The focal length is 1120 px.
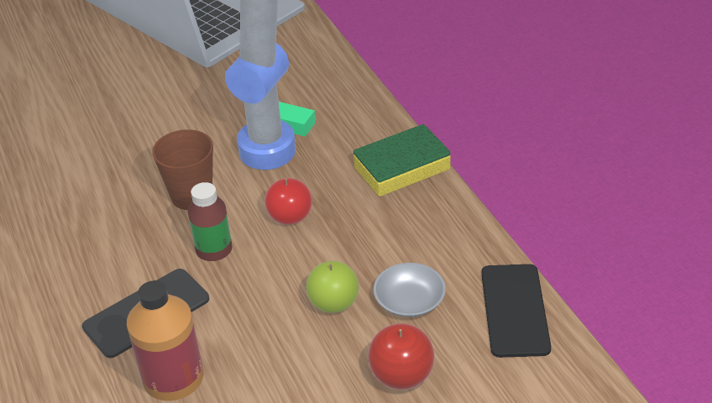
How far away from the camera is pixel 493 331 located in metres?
1.29

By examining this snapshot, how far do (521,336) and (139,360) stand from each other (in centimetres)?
43.1

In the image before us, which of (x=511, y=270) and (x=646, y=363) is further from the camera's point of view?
(x=646, y=363)

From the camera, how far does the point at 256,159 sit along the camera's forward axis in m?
1.52

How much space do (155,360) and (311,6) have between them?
816 mm

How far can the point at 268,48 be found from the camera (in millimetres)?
1414

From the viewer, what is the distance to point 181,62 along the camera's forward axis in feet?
5.68

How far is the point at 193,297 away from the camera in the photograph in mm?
1349

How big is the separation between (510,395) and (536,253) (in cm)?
107.0

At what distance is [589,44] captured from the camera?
9.236 feet

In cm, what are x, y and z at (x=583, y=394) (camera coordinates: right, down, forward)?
(25.0, 21.2, 122.7)

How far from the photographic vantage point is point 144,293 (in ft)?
3.85

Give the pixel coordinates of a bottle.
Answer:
(164, 343)

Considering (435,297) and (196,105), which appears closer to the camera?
(435,297)

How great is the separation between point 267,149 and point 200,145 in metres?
0.09

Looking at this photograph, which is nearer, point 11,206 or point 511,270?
point 511,270

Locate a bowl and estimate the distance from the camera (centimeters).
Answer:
(409, 290), 134.8 centimeters

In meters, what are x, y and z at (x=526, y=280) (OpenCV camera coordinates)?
(0.206, 0.095, 1.346)

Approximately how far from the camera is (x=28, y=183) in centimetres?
153.3
